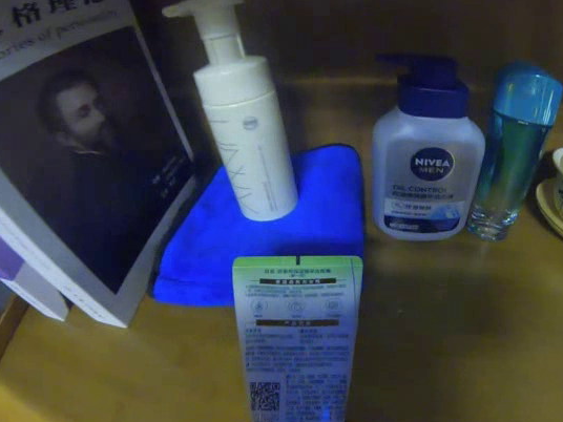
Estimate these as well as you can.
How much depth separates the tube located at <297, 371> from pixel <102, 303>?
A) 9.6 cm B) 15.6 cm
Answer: A
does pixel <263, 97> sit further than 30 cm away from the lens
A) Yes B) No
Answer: B
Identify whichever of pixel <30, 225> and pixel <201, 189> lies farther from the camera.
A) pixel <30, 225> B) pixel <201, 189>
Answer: B
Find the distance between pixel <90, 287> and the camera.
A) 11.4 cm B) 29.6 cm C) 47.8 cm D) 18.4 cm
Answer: D
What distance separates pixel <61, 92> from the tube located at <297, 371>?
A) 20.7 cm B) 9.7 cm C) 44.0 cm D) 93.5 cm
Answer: A
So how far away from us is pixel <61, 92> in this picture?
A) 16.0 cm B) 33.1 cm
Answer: A
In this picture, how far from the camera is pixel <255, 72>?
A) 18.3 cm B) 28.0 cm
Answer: A
